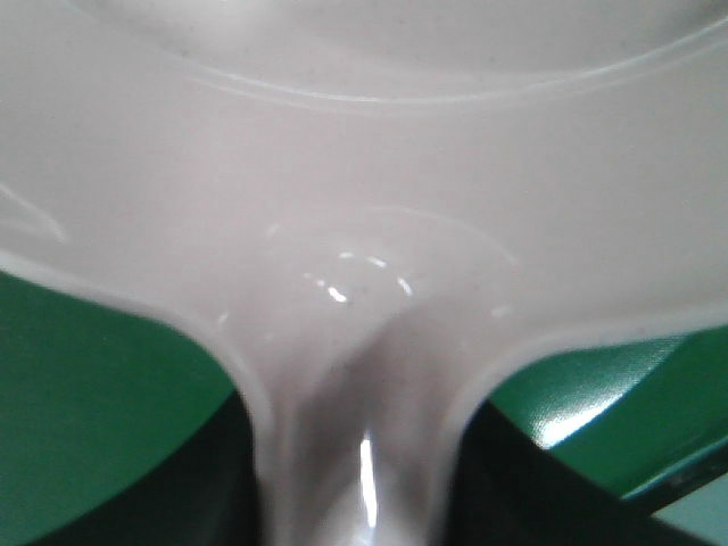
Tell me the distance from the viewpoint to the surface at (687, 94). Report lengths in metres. Somewhere near 0.113 metres.
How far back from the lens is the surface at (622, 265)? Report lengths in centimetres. 11.3 centimetres.
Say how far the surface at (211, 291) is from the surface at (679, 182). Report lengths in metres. The distance is about 0.099 metres.
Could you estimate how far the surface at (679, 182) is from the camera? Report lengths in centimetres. 11.3 centimetres.
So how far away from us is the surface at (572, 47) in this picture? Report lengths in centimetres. The camera is 11.2 centimetres from the surface at (572, 47).
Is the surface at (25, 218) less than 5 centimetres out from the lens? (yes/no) no
